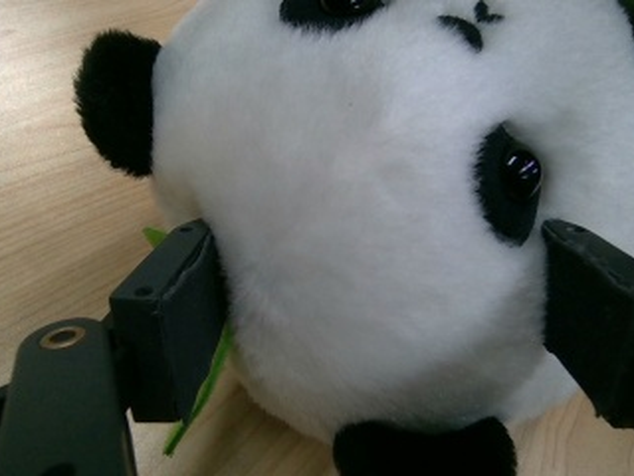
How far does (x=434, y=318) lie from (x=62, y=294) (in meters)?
0.110

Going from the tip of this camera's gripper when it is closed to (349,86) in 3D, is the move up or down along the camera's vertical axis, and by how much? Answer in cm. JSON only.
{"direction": "up", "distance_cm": 3.8}

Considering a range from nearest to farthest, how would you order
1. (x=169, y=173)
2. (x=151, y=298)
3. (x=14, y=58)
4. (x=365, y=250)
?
1. (x=151, y=298)
2. (x=365, y=250)
3. (x=169, y=173)
4. (x=14, y=58)

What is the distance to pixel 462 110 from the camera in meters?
0.085

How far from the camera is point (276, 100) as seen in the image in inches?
3.72

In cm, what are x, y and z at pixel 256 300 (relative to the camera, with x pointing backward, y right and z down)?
(-8.9, -1.2, 1.3)

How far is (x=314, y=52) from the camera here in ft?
0.305

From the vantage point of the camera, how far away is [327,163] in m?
0.088

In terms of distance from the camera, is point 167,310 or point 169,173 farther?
point 169,173

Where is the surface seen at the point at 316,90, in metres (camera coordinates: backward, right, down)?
(-0.090, 0.000, -0.031)

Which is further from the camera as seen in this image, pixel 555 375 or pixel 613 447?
pixel 613 447

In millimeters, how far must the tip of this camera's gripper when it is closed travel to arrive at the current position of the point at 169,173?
58

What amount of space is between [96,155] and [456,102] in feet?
0.447

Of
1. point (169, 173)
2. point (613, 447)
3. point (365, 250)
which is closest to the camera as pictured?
point (365, 250)

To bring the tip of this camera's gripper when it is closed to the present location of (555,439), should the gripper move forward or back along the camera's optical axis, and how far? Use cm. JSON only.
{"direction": "forward", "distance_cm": 3.3}

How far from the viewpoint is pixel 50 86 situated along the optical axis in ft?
0.583

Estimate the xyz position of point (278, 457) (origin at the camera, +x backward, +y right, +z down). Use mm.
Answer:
(-121, -11, 62)

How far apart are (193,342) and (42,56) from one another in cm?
17.5

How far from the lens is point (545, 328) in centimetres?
8.3

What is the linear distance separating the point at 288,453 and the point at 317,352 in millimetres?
53

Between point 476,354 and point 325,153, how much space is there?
0.160 ft

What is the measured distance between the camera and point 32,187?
0.150 meters

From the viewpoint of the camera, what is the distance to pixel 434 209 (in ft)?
0.279

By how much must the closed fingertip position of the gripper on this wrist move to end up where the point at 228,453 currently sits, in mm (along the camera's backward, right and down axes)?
(-5, -37, 51)

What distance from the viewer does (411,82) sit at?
3.30 inches

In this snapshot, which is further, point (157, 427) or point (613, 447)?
point (613, 447)

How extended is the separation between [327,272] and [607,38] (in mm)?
81
